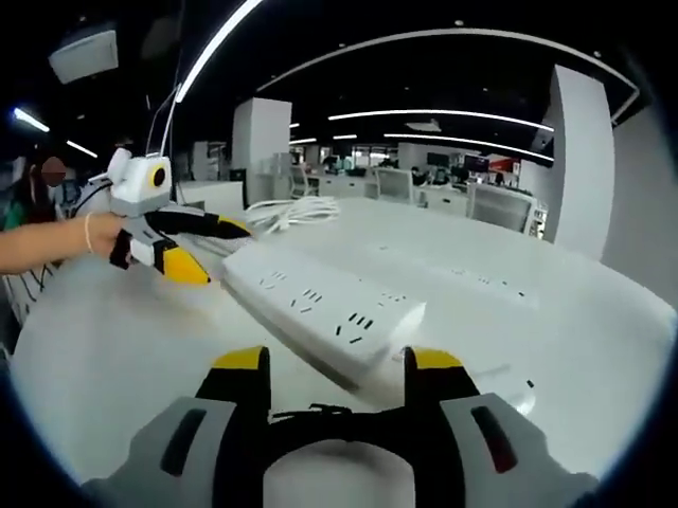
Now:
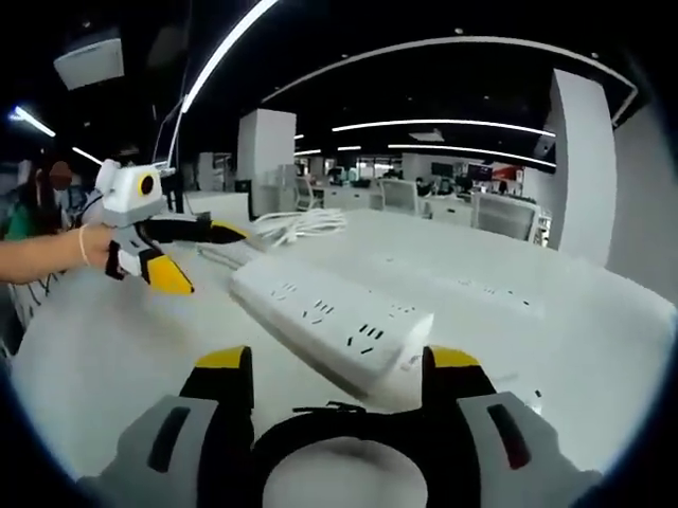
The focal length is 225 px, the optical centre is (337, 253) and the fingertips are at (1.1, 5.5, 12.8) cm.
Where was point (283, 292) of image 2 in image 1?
[272, 281]
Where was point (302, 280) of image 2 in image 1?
[292, 269]
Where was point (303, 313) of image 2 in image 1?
[292, 302]
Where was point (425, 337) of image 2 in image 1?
[417, 326]
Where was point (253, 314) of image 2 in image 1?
[242, 303]
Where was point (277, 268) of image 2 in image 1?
[267, 256]
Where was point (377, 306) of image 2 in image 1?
[368, 294]
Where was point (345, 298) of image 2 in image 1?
[335, 287]
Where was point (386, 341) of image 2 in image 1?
[375, 330]
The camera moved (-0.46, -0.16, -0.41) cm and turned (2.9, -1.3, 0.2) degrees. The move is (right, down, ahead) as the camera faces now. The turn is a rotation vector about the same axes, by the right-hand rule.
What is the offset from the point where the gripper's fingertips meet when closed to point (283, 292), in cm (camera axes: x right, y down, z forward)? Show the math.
In image 1: (272, 281)
Lens distortion: small
Corrected for the turn = (272, 281) rotated by (-2.9, 1.3, -0.2) degrees = (277, 293)
Parallax in x = 277 - 283 = -6 px, too small to triangulate
Estimated depth ≈ 21.0 cm
Right of the camera ≈ -5.2 cm
Down from the camera ≈ 3.7 cm
Offset = (right, down, depth) - fingertips = (-5.2, 3.7, 21.0) - (1.1, 5.5, 12.8) = (-6.3, -1.8, 8.2) cm
Would the fingertips close on that exact spot? no
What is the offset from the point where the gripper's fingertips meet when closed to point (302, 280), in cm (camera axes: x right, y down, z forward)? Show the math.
In image 1: (292, 269)
Lens distortion: small
Corrected for the turn = (292, 269) rotated by (-2.9, 1.3, -0.2) degrees = (297, 281)
Parallax in x = 297 - 302 = -5 px, too small to triangulate
Estimated depth ≈ 22.7 cm
Right of the camera = (x - centre x) * depth / focal length = (302 - 337) * 22.7 / 225 = -3.5 cm
Down from the camera = (y - centre y) * depth / focal length = (280 - 253) * 22.7 / 225 = 2.7 cm
Offset = (right, down, depth) - fingertips = (-3.5, 2.7, 22.7) - (1.1, 5.5, 12.8) = (-4.6, -2.8, 9.9) cm
Would the fingertips close on that exact spot? no
